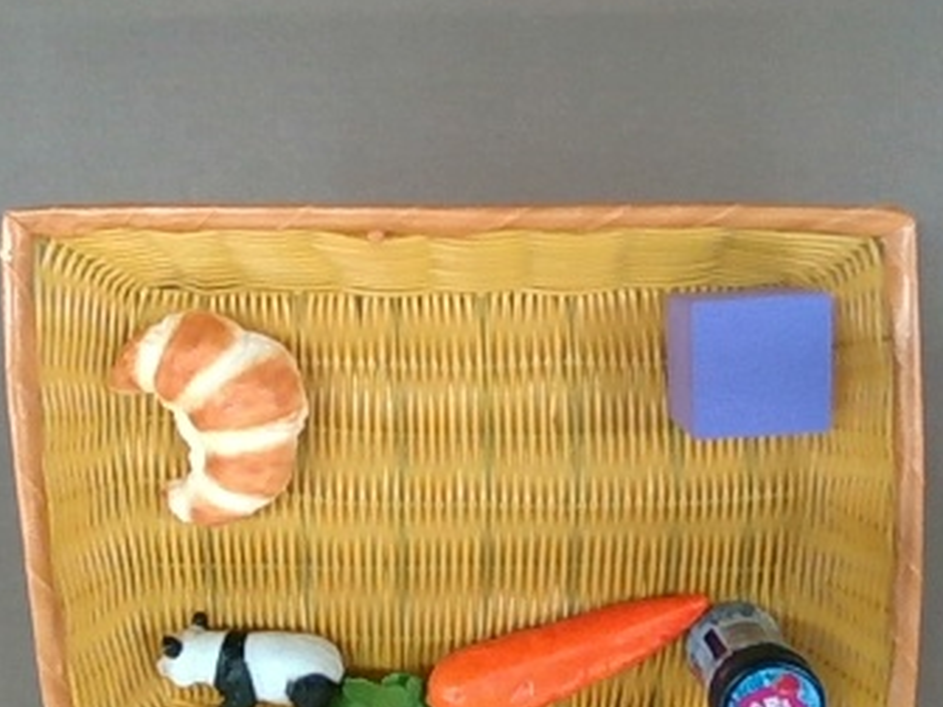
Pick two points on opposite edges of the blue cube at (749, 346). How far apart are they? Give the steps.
Real size ≈ 6.1 cm
Opposite edges: (749, 293), (749, 436)
Apparent size = 436 - 293 = 143 px
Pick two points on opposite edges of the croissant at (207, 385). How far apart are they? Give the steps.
Real size ≈ 9.5 cm
Opposite edges: (175, 316), (265, 506)
Apparent size = sqrt((265 - 175)^2 + (506 - 316)^2) = 210 px
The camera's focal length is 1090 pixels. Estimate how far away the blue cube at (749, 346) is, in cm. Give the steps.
Distance from the camera = focal length * real size / apparent size = 1090 * 6.1 / 143 = 46.5 cm
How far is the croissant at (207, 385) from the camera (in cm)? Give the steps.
Distance from the camera = focal length * real size / apparent size = 1090 * 9.5 / 210 = 49.3 cm
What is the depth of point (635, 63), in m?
0.51
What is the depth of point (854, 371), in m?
0.49
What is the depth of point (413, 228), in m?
0.46
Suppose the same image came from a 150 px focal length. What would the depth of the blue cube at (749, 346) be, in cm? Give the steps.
Distance from the camera = focal length * real size / apparent size = 150 * 6.1 / 143 = 6.4 cm
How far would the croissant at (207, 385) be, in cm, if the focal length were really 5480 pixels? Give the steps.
Distance from the camera = focal length * real size / apparent size = 5480 * 9.5 / 210 = 247.9 cm
